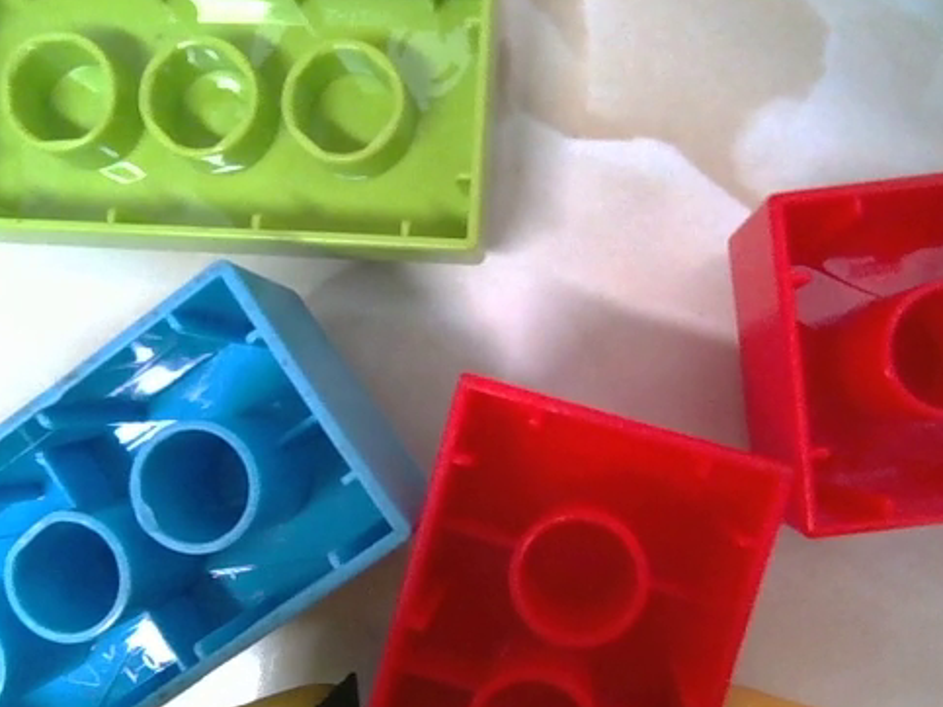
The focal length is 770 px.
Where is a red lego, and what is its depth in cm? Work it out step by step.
Location: (594, 545)
Edges: (397, 613), (719, 704)
Apparent size = sqrt((719 - 397)**2 + (704 - 613)**2) = 335 px
True size ~ 3.1 cm
Distance from the camera = focal length * true size / apparent size = 770 * 3.1 / 335 = 7.1 cm
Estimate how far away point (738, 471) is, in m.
0.069
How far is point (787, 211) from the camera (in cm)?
7.2
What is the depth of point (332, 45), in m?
0.083
